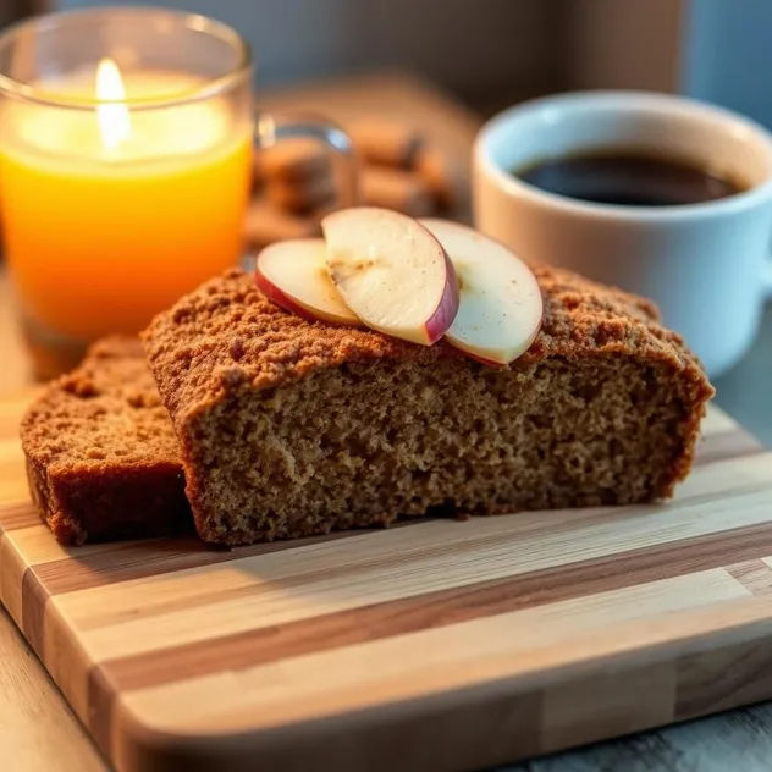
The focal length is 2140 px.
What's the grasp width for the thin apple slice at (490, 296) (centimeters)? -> 3 cm
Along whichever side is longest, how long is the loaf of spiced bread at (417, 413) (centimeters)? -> 14 cm
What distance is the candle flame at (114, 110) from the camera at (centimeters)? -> 61 cm
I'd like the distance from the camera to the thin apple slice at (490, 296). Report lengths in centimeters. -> 55 cm
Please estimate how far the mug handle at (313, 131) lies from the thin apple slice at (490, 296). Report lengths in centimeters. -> 14 cm
